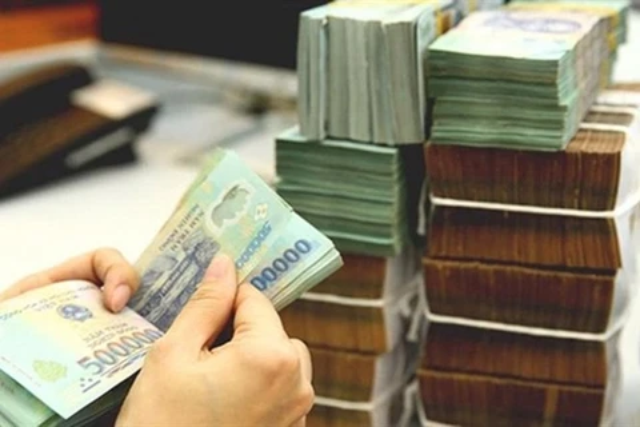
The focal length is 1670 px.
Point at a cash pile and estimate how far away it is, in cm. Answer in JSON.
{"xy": [516, 78], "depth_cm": 85.1}
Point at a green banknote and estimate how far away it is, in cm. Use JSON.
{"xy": [234, 235], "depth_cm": 83.4}
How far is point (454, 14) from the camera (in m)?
0.95
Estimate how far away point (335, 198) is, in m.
0.91
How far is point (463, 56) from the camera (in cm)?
85.9
